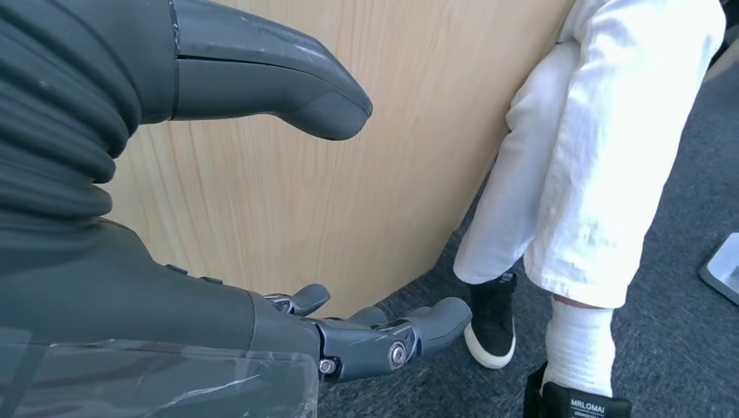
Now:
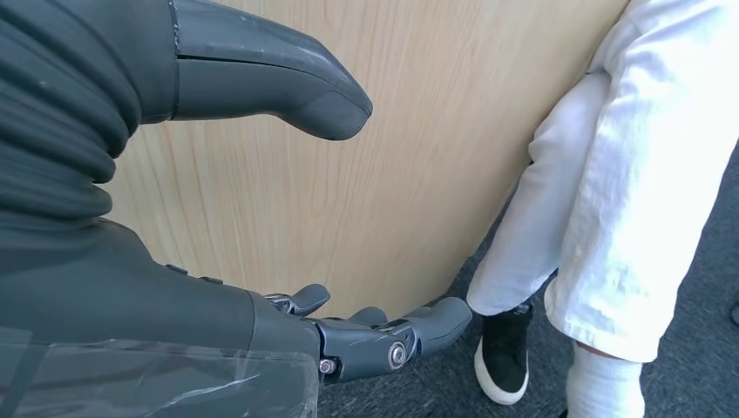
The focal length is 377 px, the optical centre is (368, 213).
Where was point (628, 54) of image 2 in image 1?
[595, 22]
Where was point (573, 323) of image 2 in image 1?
[550, 277]
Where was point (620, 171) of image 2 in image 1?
[589, 132]
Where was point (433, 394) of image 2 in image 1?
[426, 363]
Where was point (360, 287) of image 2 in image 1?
[351, 260]
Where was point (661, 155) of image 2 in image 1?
[626, 115]
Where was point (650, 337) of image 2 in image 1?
[618, 284]
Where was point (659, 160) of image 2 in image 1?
[624, 120]
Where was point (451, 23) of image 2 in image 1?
out of view
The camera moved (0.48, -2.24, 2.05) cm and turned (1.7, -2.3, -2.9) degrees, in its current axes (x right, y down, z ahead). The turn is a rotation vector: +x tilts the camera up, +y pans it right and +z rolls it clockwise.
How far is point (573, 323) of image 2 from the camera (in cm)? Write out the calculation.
In image 1: (550, 277)
Lens distortion: small
With the camera's turn undone = (550, 277) rotated by (-1.7, 2.3, 2.9) degrees = (566, 300)
Disparity in y = 300 − 323 = -23 px
Pixels from centre = 300 − 213 = 87 px
Depth = (focal length × move down − pixels from centre × move ahead) ÷ disparity = (377 × (-2.24) − 87 × 2.05) ÷ (-23) = (-844.48 − 178.35) ÷ (-23) = -1022.83 ÷ (-23) = 44.5 cm
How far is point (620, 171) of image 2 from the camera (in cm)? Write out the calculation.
In image 1: (589, 132)
Lens distortion: small
With the camera's turn undone = (589, 132) rotated by (-1.7, 2.3, 2.9) degrees = (612, 154)
Disparity in y = 154 − 171 = -17 px
Pixels from centre = 154 − 213 = -59 px
Depth = (focal length × move down − pixels from centre × move ahead) ÷ disparity = (377 × (-2.24) − (-59) × 2.05) ÷ (-17) = (-844.48 − (-120.95)) ÷ (-17) = -723.53 ÷ (-17) = 42.6 cm
